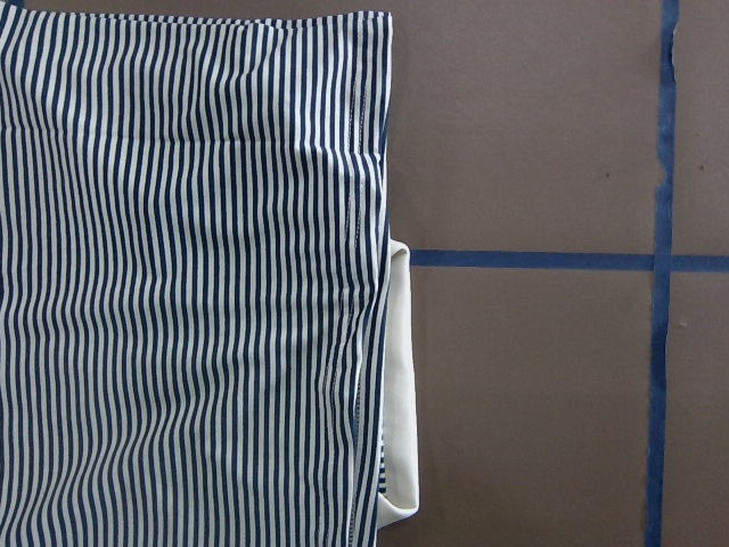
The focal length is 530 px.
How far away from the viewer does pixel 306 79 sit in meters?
0.306

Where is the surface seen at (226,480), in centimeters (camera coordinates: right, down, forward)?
(-8.2, 12.3, 31.0)

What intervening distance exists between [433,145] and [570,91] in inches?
3.46

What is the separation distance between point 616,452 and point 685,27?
0.259 metres

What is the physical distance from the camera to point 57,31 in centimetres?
31.5

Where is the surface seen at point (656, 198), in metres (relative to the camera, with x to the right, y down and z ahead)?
(0.174, -0.044, 0.315)

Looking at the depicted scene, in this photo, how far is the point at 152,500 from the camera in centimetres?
31.1

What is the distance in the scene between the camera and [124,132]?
1.030 ft

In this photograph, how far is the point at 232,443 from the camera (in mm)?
308

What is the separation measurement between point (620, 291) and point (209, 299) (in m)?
0.245

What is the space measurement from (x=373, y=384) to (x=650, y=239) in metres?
0.187

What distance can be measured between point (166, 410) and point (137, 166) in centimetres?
14.5

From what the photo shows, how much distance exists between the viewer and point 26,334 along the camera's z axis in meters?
0.318

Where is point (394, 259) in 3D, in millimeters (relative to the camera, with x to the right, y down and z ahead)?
(17, -7, 309)

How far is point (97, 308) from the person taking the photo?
0.313 meters

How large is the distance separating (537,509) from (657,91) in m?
0.263

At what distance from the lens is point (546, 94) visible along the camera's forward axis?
31.7cm

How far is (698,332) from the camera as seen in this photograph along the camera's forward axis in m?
0.315
